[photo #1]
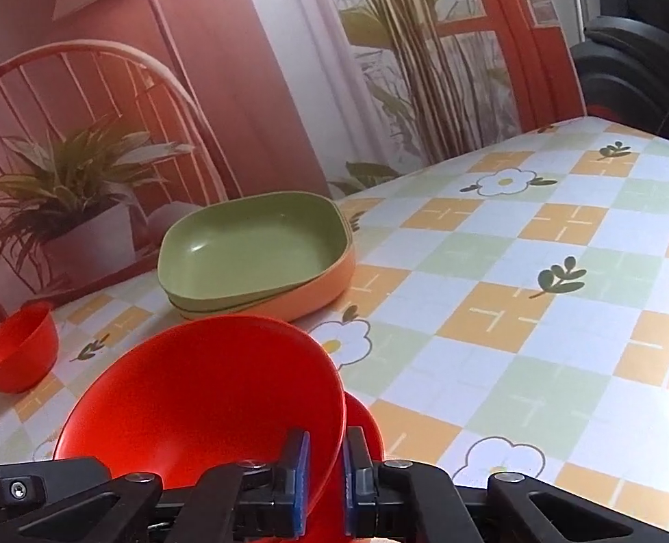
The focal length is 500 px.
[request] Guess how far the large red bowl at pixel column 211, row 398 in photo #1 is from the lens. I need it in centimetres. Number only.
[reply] 19.4
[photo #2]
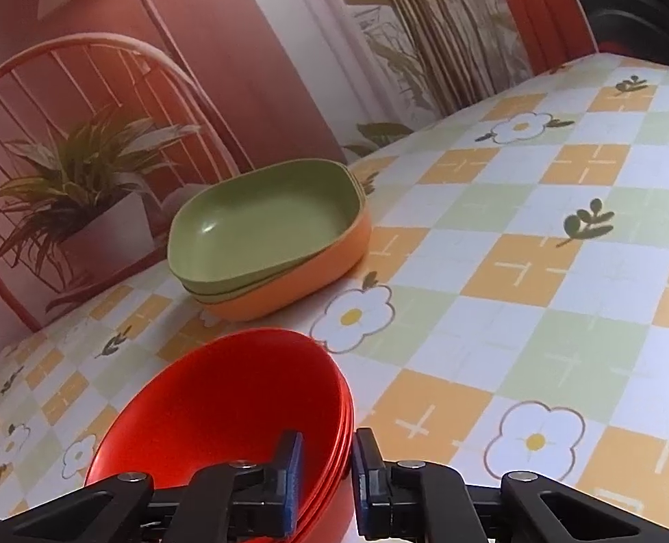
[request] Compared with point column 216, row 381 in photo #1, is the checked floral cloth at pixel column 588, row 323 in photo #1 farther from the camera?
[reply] yes
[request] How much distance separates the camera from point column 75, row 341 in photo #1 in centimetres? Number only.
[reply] 49.4
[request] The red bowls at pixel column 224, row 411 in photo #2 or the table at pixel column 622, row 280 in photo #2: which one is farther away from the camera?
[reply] table
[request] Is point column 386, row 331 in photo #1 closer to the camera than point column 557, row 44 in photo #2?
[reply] yes
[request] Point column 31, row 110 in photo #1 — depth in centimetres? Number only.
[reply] 55.1
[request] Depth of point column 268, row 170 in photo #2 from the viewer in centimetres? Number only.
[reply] 44.3
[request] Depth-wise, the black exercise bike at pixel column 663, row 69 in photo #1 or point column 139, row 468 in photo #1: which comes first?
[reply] point column 139, row 468 in photo #1
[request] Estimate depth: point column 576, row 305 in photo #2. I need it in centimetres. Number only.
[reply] 23.6
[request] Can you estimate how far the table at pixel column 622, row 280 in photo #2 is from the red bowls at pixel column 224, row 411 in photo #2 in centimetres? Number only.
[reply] 20.1
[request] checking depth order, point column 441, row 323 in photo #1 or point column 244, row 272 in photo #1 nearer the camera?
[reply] point column 441, row 323 in photo #1
